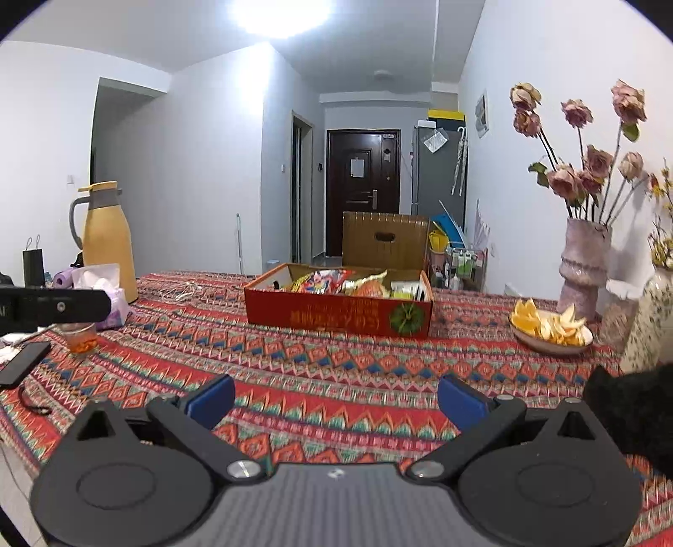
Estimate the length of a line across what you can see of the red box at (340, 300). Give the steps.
Actual size ≈ 32.2 cm
Endpoints: (245, 296), (432, 305)
Size in the image = √((432 - 245)² + (305 - 296)²) = 187 px
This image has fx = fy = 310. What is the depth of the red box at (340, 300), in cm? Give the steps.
Distance = focal length · actual size / size in the image = 310 · 32.2 / 187 = 53.4 cm
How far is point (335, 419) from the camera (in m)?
0.322
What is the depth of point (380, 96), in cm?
392.8
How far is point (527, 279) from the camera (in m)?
1.240
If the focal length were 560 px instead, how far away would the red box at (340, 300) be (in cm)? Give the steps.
Distance = focal length · actual size / size in the image = 560 · 32.2 / 187 = 96.4 cm
